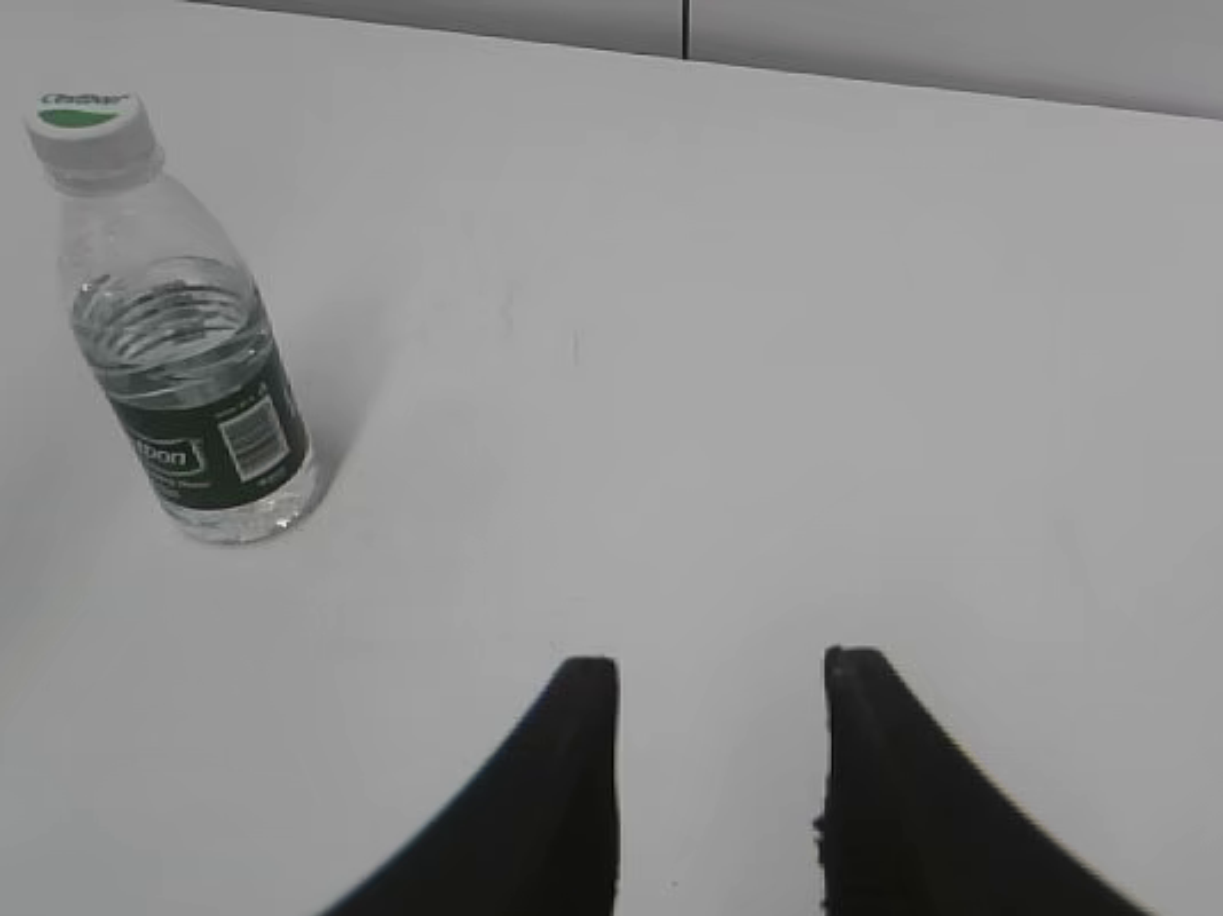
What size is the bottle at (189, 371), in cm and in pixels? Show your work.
Actual size ≈ 16.3 cm
Endpoints: (79, 95), (257, 541)
Size in the image = √((257 - 79)² + (541 - 95)²) = 480 px
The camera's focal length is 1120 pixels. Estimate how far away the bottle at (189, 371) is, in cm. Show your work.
Depth = focal length × actual size / size in the image = 1120 × 16.3 / 480 = 38.0 cm
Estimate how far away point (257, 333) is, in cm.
37.6
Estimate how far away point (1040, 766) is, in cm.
39.1
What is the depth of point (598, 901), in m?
0.104
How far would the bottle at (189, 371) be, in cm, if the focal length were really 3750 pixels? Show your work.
Depth = focal length × actual size / size in the image = 3750 × 16.3 / 480 = 127.3 cm
